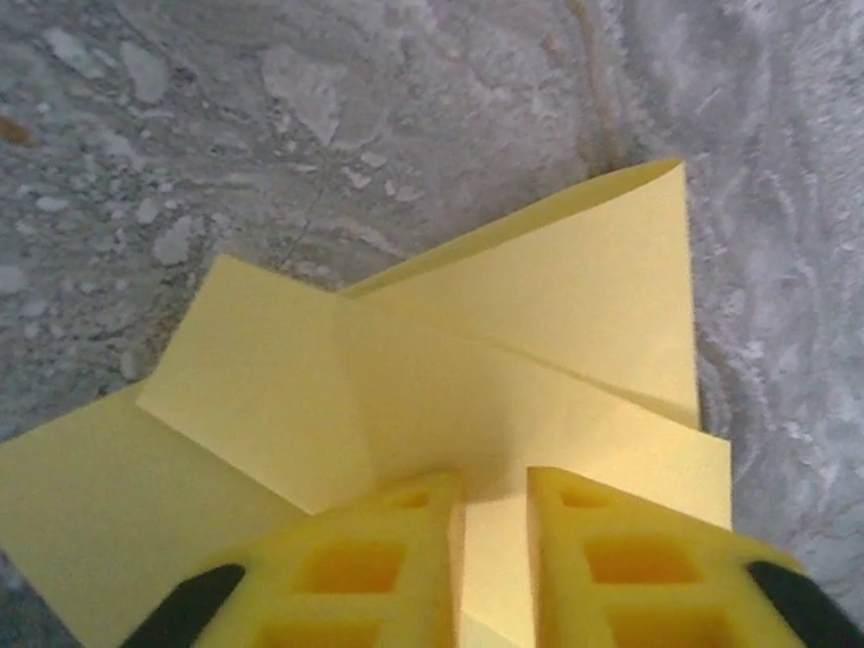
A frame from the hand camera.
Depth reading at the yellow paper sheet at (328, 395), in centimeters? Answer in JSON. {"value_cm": 7.4}
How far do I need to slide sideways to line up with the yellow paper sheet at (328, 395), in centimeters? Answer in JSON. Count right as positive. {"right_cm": -2.0}
